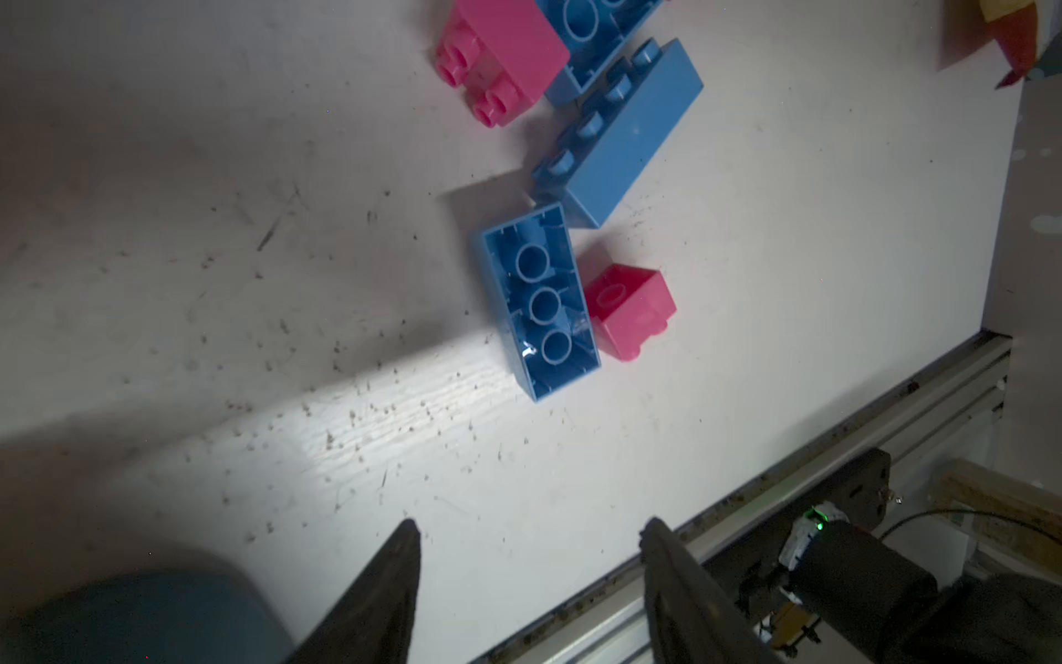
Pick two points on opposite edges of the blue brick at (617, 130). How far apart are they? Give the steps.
True span ~ 6.5 cm
Edge pixels: (563, 204), (681, 44)
Apparent span = sqrt((681 - 563)**2 + (204 - 44)**2) = 199 px
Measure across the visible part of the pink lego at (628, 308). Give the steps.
True span ~ 3.4 cm
Edge pixels: (597, 277), (653, 334)
Apparent span = sqrt((653 - 597)**2 + (334 - 277)**2) = 80 px
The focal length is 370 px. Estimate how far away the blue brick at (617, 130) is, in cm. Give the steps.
Distance = focal length * true span / apparent span = 370 * 6.5 / 199 = 12.1 cm
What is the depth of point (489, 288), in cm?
14.2
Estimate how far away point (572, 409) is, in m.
0.18
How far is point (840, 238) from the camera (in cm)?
23.2
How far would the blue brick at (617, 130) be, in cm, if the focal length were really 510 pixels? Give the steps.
Distance = focal length * true span / apparent span = 510 * 6.5 / 199 = 16.7 cm
